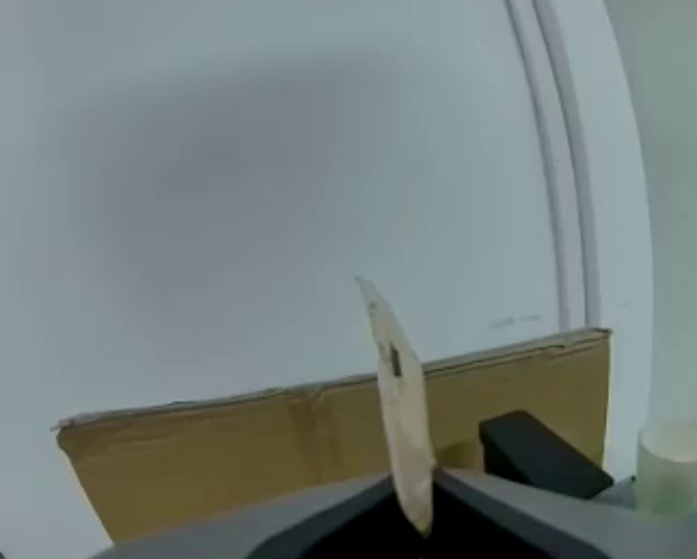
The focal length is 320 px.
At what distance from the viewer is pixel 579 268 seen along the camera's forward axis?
29.1 cm

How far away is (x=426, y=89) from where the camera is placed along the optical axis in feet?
0.983

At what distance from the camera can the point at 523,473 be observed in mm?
151

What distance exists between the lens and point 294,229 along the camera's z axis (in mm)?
306

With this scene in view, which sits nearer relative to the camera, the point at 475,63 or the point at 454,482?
the point at 454,482

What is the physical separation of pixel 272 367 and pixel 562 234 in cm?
32.5

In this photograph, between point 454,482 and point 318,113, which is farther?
point 318,113

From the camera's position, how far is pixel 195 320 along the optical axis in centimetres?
30.9

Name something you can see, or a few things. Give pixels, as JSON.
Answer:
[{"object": "flat packaged toothbrush", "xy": [393, 391]}]

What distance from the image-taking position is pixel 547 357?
0.883ft

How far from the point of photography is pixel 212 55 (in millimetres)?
298

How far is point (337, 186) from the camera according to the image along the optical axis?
0.998 ft

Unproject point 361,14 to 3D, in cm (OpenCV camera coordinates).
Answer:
(0.2, -27.8, 29.7)

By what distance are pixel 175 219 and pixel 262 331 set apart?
5.34 inches

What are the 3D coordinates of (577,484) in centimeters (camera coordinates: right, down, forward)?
(12.0, 11.1, 12.7)

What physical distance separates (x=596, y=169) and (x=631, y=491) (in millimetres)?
372

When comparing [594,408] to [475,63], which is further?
[475,63]

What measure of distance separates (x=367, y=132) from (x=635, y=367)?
39.5cm
